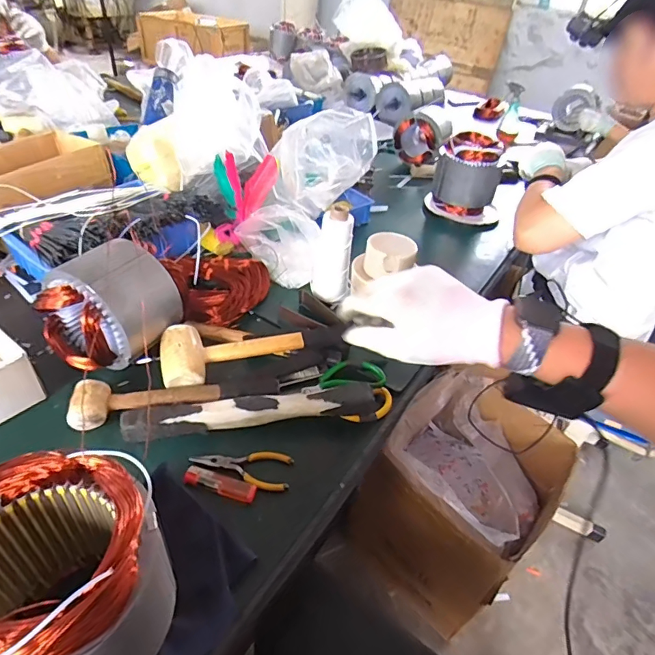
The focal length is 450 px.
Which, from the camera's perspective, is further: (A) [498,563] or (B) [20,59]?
(B) [20,59]

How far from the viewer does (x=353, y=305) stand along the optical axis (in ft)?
1.360

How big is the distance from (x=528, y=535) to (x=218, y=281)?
0.893m

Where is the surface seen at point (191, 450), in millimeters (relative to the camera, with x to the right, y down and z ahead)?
(-171, 155, 562)

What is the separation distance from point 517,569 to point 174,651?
1.154 m

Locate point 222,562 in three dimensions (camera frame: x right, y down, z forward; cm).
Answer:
(-10.5, 23.4, 44.4)

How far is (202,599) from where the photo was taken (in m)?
0.418

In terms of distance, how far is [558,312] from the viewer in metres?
1.065

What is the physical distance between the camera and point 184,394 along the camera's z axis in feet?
1.956

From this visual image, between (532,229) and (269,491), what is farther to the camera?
(532,229)

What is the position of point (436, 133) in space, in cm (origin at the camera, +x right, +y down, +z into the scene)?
(33.9, -60.2, 138.6)

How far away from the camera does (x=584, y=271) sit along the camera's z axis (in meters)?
1.022

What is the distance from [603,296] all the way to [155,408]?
3.317ft

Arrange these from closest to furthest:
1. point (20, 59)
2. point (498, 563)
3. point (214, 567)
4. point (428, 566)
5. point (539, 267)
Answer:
point (214, 567), point (498, 563), point (428, 566), point (539, 267), point (20, 59)

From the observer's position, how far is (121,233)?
0.721 metres

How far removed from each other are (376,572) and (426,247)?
894 millimetres

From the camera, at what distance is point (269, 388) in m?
0.615

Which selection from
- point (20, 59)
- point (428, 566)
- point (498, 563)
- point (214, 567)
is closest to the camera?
point (214, 567)

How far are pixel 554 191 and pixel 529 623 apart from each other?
3.566 feet

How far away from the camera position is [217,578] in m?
0.434

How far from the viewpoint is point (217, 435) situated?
57.8 cm

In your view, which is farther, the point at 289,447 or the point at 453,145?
the point at 453,145

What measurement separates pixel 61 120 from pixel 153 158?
674 mm
